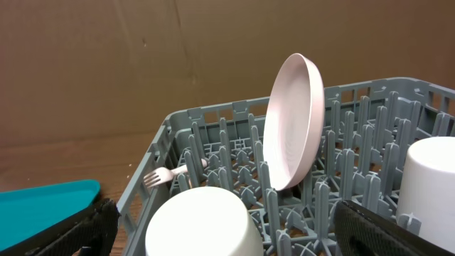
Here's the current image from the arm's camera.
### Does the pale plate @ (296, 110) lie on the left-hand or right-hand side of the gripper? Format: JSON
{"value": "right"}

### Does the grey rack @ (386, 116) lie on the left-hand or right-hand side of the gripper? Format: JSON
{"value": "right"}

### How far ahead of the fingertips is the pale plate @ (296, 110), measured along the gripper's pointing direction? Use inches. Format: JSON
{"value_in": 9.7}

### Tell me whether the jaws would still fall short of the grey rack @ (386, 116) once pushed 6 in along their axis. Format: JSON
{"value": true}

